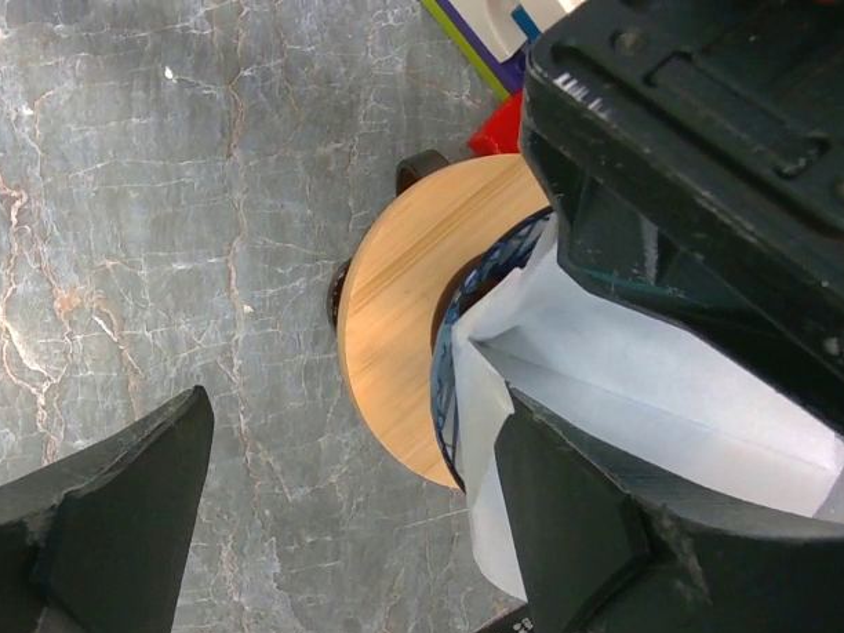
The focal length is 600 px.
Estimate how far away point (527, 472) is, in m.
0.121
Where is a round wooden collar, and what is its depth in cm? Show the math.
Pixel: (447, 219)
Opposite edges: (380, 440), (473, 160)
Size in the image = √((473 - 380)² + (440 - 160)²) = 295 px
True size ≈ 9.8 cm
Distance = focal length × true size / size in the image = 600 × 9.8 / 295 = 19.9 cm
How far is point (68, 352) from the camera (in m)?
0.259
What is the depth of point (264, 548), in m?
0.301
